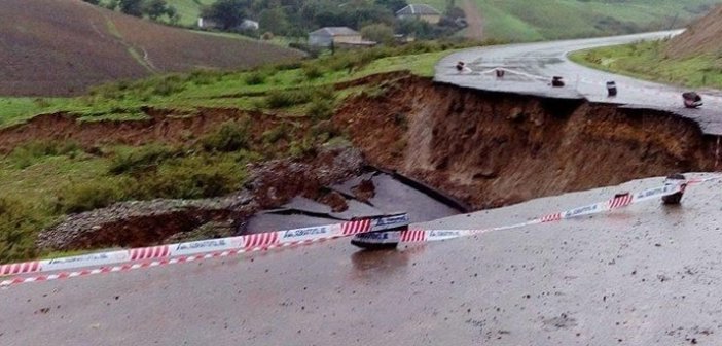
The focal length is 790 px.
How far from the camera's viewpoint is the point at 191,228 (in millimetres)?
15500

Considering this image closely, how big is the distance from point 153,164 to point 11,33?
3053cm

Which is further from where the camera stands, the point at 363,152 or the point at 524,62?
the point at 524,62

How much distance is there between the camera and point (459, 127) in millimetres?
18766

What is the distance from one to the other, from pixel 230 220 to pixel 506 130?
6201mm

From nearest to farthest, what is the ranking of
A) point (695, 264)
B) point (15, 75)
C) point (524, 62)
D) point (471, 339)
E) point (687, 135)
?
1. point (471, 339)
2. point (695, 264)
3. point (687, 135)
4. point (524, 62)
5. point (15, 75)

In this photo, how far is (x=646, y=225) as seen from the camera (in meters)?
9.45

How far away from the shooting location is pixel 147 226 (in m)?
15.2

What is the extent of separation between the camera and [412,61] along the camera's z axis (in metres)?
25.1

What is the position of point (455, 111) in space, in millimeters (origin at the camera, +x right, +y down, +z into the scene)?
(2283, -1485, 19125)

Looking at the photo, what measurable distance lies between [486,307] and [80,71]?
39.0 metres

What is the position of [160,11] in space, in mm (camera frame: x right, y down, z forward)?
(-17271, -13896, 68062)

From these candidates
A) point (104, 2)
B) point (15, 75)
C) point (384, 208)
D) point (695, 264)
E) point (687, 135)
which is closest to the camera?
point (695, 264)

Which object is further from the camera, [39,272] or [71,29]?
[71,29]

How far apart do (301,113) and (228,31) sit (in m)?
47.7

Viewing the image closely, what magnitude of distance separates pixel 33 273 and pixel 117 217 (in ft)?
20.2

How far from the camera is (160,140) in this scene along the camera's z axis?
22.3 m

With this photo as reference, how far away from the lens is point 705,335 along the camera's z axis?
20.3 ft

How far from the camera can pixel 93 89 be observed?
3306 cm

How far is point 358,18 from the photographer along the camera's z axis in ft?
248

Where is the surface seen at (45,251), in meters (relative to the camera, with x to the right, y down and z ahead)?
(-5.24, 1.31, 13.09)

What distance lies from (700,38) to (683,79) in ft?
13.0

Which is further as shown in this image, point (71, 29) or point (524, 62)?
point (71, 29)
